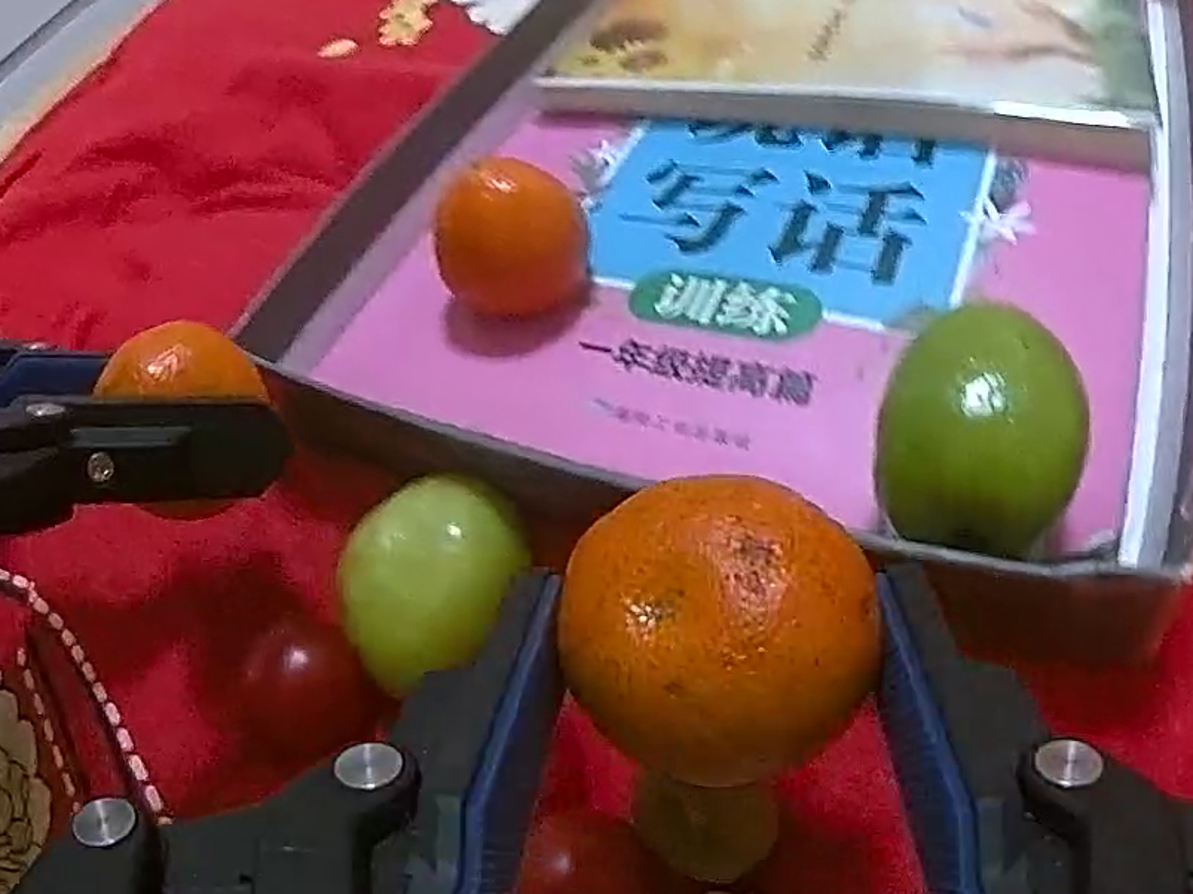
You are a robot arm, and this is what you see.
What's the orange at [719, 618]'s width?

~0.037 m

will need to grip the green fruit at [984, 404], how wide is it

~0.037 m

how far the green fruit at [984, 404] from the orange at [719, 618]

~0.073 m

